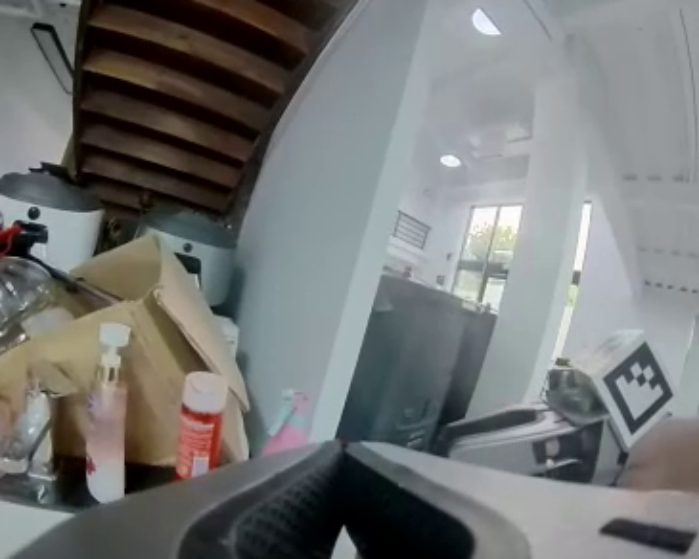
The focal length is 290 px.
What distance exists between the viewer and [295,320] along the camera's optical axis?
42.58 inches

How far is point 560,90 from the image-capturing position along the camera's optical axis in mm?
1261

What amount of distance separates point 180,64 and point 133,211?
1253mm

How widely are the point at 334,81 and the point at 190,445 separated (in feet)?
5.98

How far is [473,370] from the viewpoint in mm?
1375

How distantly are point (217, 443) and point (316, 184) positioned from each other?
1.12 metres

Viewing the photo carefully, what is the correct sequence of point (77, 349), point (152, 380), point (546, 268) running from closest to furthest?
point (77, 349) → point (152, 380) → point (546, 268)

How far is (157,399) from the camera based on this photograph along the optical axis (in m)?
0.37

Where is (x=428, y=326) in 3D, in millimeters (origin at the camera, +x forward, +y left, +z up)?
(1107, -311, -183)

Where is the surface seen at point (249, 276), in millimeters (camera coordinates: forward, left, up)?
(1890, 673, 25)

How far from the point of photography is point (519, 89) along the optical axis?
1496 millimetres

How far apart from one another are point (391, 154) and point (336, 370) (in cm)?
67.7

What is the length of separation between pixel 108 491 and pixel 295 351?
2.503ft

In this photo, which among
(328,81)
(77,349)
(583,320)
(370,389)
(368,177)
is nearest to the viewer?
(77,349)

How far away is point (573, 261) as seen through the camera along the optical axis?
1.17 meters

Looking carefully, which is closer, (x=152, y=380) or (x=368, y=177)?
(x=152, y=380)

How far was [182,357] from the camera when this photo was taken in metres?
0.38

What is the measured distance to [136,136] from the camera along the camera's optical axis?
1.70 m

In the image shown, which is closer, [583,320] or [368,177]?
[368,177]

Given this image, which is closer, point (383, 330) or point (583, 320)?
point (383, 330)

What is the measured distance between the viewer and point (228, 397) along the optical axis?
42.9 centimetres

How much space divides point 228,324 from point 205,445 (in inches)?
32.57

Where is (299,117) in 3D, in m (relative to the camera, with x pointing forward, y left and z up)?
(1.931, 0.350, 1.168)
